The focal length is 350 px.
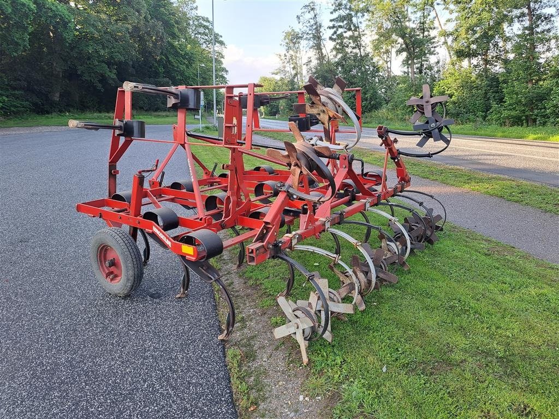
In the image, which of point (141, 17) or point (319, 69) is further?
point (319, 69)

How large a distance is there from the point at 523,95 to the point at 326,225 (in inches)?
979

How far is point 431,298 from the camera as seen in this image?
3.64 m

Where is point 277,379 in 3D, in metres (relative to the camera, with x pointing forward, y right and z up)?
(2.66, -0.01, -1.28)

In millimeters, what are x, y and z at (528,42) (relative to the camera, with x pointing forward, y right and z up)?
(23125, 16253, 10900)

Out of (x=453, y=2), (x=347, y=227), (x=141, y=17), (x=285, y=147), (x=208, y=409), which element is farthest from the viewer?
(x=141, y=17)

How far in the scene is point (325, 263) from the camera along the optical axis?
452cm

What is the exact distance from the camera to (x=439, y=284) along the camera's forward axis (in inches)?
153

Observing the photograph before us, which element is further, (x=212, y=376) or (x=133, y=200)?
(x=133, y=200)

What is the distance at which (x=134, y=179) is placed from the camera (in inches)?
151

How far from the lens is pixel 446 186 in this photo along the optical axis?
27.8 feet

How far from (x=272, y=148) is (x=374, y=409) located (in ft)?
8.98

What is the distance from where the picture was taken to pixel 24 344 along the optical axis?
119 inches

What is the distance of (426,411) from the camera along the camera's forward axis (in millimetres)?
2342

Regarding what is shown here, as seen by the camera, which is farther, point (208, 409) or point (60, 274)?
point (60, 274)

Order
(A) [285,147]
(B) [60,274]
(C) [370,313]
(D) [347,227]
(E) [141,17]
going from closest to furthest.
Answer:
(A) [285,147], (C) [370,313], (B) [60,274], (D) [347,227], (E) [141,17]

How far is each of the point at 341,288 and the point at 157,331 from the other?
174 cm

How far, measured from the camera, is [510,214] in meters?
6.39

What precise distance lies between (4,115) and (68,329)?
3067 centimetres

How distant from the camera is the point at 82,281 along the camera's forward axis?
4145 mm

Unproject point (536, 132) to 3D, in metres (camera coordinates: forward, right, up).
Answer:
(19.19, 13.93, 4.19)

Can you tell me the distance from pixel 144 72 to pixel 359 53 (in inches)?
1078

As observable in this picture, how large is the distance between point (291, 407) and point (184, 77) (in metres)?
53.6
